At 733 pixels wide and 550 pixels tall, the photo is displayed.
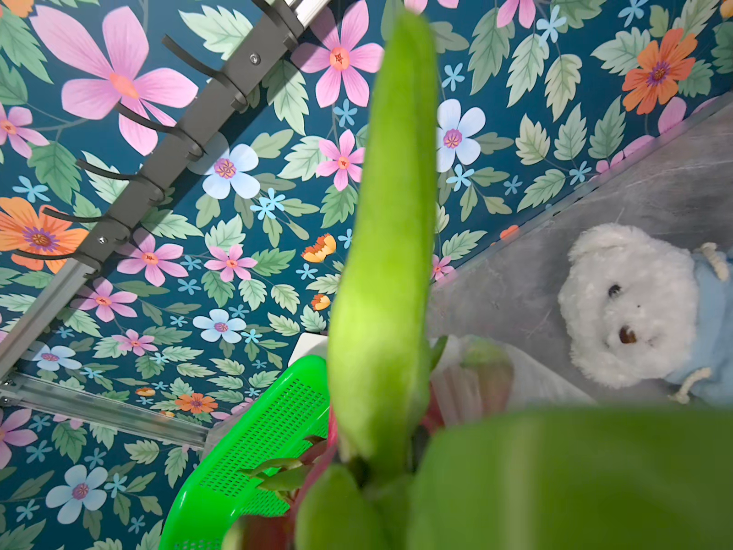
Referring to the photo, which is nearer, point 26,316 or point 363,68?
point 363,68

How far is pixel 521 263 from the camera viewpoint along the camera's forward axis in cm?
44.7

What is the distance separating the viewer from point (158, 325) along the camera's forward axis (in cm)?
57.0

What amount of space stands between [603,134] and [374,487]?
50.8cm

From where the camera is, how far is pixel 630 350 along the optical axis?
26.0 cm

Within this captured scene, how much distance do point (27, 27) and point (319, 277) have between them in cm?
40.4

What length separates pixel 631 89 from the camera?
14.38 inches

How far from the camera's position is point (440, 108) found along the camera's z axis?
14.51 inches

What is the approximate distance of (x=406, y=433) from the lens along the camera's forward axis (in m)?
0.07

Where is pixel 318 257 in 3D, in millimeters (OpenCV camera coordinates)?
(-79, -28, 513)

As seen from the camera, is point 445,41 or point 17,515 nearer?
point 445,41

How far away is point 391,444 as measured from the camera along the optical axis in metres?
0.07

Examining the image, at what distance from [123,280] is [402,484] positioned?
58.0 cm

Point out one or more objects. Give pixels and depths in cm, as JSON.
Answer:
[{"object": "white teddy bear", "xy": [637, 305], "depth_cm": 24.5}]

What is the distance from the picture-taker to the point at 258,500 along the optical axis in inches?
21.73

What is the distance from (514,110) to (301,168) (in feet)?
0.92

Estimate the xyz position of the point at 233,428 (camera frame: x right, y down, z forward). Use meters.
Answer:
(-0.224, 0.242, 0.535)

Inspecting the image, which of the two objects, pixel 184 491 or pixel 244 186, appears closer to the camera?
pixel 244 186
